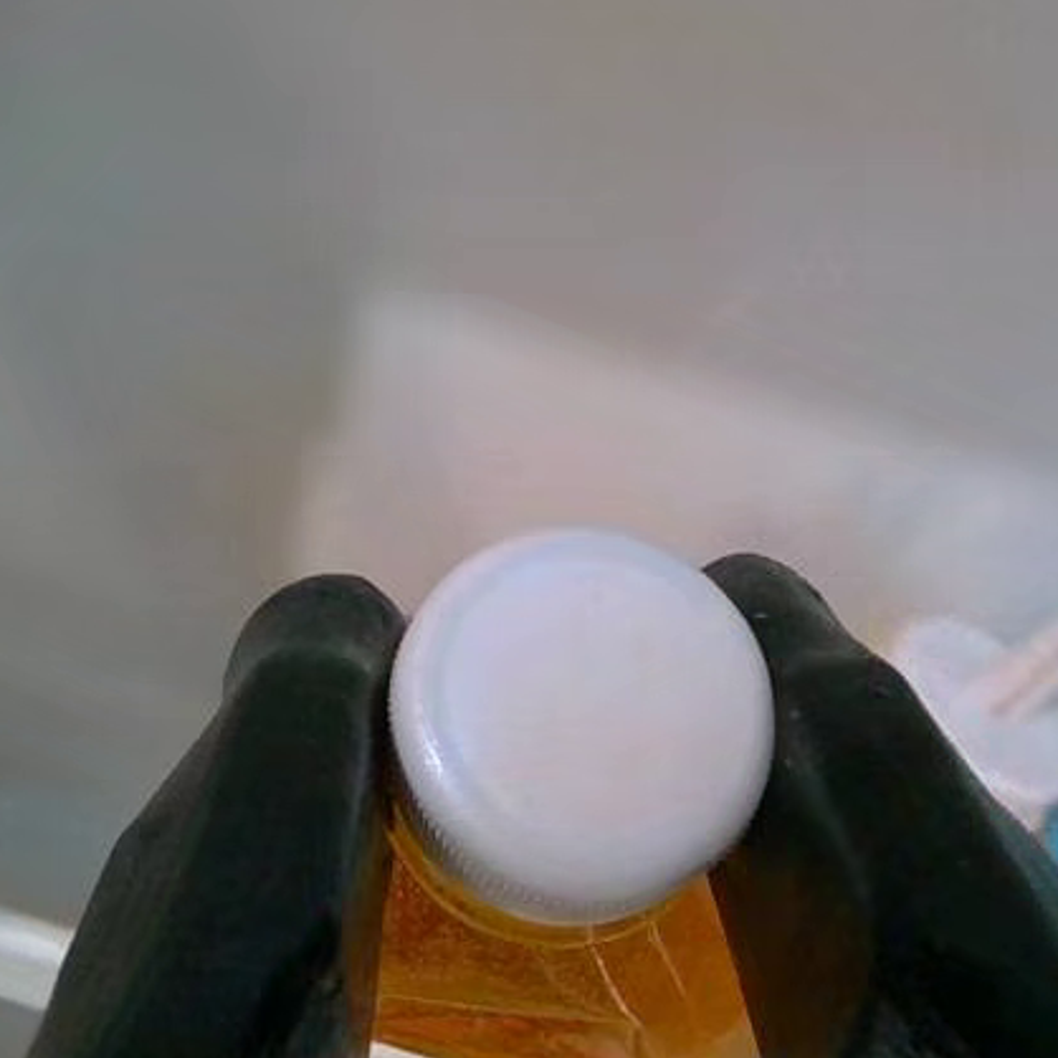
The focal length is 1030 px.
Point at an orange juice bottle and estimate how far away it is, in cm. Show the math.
Location: (578, 684)
Edges: (398, 796), (749, 814)
Apparent size = √((749 - 398)² + (814 - 796)²) = 351 px
Real size ≈ 2.5 cm
Distance = focal length × real size / apparent size = 1030 × 2.5 / 351 = 7.3 cm
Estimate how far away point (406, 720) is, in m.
0.073
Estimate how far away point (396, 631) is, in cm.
8.4
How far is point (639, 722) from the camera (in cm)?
7.3
